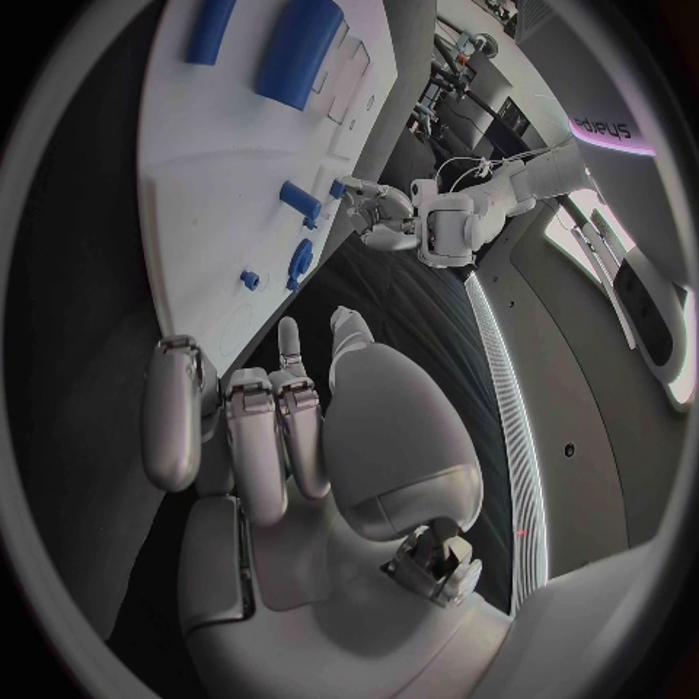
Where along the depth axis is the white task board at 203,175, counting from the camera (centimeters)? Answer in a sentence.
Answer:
From where the picture was taken, the white task board at 203,175 is about 7.2 cm away.
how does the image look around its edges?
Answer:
the edges are dark and curved, like a round fisheye lens view.
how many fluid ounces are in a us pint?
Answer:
there are 16 us fluid ounces in a us pint.
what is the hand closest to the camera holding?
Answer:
nothing, it looks empty
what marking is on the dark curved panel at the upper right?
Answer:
it has lettering on it that appears upside down and looks like the brand name sharpa.
